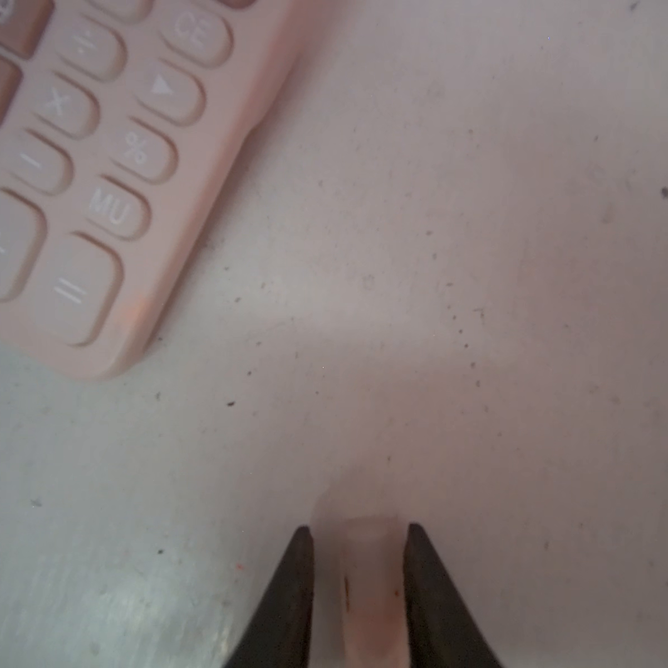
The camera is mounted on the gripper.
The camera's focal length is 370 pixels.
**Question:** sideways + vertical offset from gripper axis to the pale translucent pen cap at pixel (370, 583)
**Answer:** right by 0.006 m, down by 0.011 m

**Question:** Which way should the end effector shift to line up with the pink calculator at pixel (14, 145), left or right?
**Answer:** left

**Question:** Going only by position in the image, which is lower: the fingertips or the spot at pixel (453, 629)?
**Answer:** the spot at pixel (453, 629)

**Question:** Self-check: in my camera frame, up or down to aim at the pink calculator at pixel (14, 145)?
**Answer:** up

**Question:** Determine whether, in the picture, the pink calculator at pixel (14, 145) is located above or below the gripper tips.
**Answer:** above

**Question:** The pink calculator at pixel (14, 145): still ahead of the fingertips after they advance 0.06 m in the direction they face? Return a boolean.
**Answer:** false

